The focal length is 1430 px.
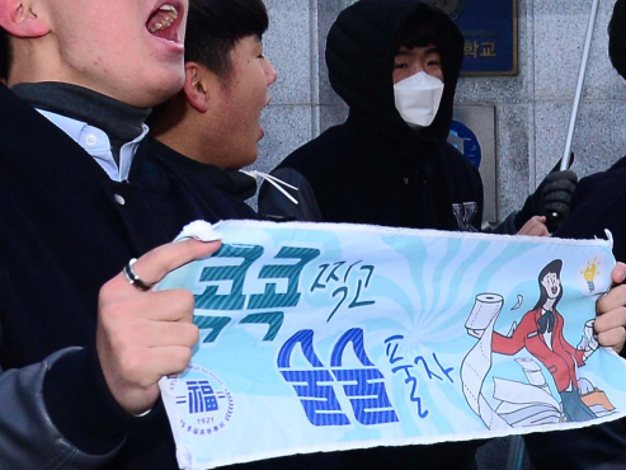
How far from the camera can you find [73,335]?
6.33 ft

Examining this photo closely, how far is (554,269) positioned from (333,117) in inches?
129

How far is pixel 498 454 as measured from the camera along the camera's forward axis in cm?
498

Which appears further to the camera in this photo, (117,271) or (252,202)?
(252,202)

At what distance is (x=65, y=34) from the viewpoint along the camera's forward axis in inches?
84.8

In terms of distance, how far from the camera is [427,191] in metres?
4.13

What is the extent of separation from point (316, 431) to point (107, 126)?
1.79 ft

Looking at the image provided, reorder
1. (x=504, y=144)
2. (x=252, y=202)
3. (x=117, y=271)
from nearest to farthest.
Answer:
1. (x=117, y=271)
2. (x=252, y=202)
3. (x=504, y=144)

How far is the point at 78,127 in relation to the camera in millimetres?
2115

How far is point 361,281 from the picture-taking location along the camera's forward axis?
208 cm

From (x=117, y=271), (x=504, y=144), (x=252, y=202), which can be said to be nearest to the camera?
(x=117, y=271)

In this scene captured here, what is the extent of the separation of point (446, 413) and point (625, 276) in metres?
0.54

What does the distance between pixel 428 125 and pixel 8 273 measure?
225 centimetres

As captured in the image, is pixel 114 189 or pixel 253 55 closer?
pixel 114 189

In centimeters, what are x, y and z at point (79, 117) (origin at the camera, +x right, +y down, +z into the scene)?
(-33, -17, 211)

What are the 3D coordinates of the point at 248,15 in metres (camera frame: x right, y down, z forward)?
(-0.15, -0.50, 3.27)

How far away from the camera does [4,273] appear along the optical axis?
75.5 inches

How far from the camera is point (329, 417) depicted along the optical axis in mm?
1975

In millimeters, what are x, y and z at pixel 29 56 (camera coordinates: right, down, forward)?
(-418, -267, 2194)

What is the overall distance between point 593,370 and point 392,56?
170 cm

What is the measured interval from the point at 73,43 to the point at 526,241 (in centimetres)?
77

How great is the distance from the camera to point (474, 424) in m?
2.19
